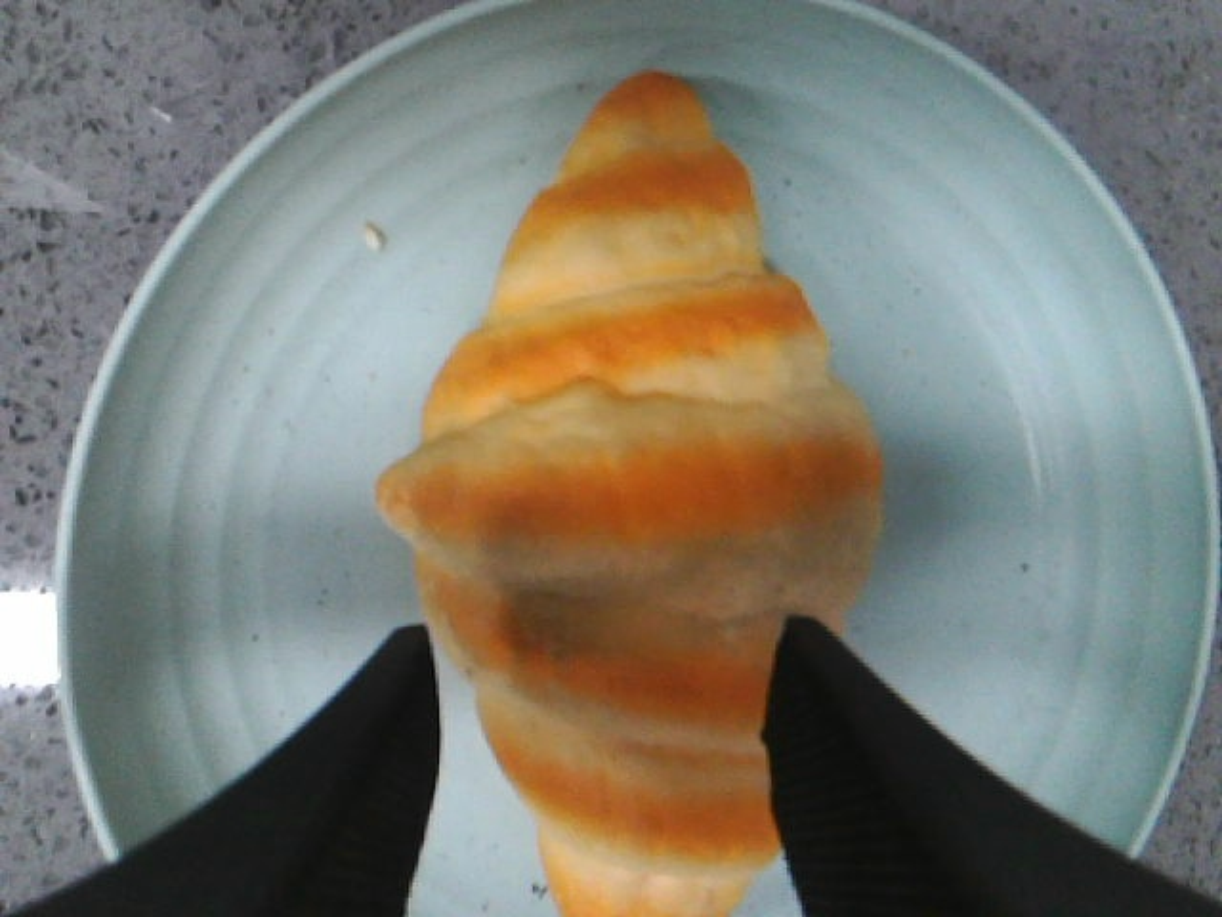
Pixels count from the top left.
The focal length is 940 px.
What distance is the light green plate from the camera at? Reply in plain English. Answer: That's 7.5 in.
